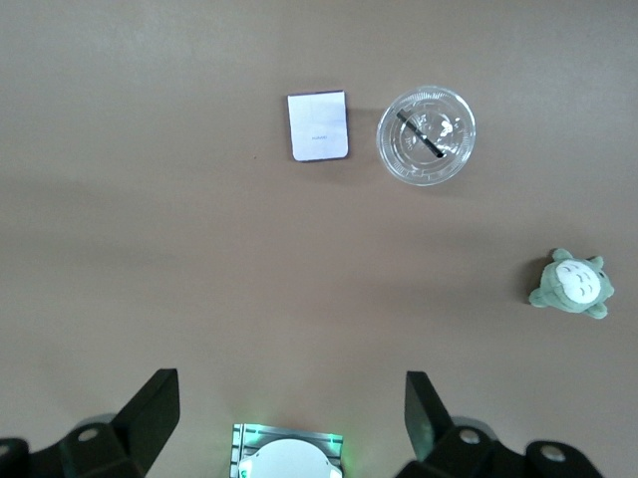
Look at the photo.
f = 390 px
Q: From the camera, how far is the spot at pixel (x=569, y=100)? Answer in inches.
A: about 20.0 inches
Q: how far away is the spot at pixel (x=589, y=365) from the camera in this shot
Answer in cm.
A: about 63.1 centimetres
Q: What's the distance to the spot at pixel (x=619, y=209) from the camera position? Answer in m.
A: about 0.550 metres
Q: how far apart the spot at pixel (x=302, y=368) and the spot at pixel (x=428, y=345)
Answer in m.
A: about 0.210 metres
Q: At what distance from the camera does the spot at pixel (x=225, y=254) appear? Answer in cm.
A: about 58.1 centimetres
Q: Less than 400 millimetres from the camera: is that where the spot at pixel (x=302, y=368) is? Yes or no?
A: no
